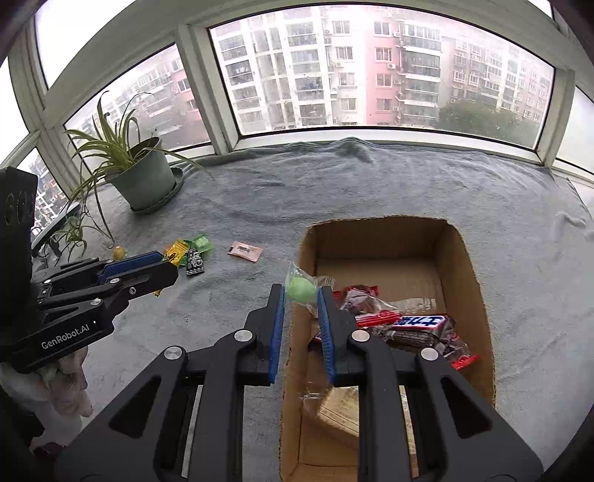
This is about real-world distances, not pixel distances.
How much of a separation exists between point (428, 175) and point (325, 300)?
368mm

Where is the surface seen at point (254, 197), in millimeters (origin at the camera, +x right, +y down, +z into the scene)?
(-76, -64, 387)

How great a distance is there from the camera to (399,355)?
0.221 feet

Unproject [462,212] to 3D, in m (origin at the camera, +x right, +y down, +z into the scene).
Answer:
(0.264, -0.036, 0.297)

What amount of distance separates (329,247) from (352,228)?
38mm

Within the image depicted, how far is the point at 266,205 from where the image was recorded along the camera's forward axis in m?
0.367

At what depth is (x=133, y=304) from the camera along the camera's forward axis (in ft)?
0.914

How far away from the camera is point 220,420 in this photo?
41mm

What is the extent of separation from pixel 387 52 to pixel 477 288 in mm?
435

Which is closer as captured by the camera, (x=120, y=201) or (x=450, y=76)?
(x=450, y=76)

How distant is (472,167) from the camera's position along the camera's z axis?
0.362 metres

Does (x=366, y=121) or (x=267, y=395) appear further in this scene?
(x=366, y=121)

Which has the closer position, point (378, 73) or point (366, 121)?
point (378, 73)

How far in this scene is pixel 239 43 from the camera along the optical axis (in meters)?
0.328

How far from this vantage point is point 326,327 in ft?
0.283

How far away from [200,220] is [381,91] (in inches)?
17.28

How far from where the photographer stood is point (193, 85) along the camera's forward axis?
34.7cm
